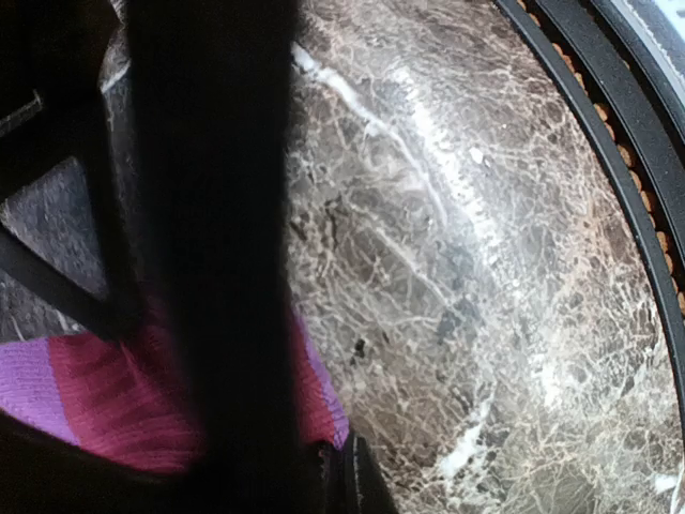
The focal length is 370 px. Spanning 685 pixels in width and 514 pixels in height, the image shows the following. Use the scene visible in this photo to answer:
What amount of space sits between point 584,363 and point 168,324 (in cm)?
13.3

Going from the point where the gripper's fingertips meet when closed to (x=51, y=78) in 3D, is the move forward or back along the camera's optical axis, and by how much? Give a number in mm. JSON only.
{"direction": "back", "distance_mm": 27}

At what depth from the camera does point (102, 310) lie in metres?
0.097

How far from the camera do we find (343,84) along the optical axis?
0.111m

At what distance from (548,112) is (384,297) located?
8.2cm

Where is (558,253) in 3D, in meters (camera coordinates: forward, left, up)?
(0.097, -0.068, 0.002)

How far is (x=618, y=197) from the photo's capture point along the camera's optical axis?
95mm

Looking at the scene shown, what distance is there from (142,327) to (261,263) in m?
0.046

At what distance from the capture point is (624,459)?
86mm

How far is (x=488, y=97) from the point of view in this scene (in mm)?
104

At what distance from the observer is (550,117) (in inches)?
3.97

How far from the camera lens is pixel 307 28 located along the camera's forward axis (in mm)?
115

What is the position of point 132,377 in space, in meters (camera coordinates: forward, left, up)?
(0.106, 0.067, -0.040)

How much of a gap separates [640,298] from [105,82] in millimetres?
223

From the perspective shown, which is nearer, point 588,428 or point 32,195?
point 588,428

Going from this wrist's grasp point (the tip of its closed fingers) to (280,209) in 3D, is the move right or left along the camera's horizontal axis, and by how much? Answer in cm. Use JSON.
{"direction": "left", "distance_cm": 1.8}

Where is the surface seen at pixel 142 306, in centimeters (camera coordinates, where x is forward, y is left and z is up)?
(10.9, 6.2, -1.6)

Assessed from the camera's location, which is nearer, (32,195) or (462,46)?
(462,46)

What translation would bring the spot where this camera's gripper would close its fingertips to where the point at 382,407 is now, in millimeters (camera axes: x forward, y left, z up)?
(8, -12, 11)

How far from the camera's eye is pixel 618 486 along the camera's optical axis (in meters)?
0.085

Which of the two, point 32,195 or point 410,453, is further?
point 32,195

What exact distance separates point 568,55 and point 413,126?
0.075 m

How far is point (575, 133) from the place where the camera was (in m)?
0.099

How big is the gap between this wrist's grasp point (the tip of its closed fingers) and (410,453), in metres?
0.021

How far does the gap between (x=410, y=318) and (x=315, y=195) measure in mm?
45
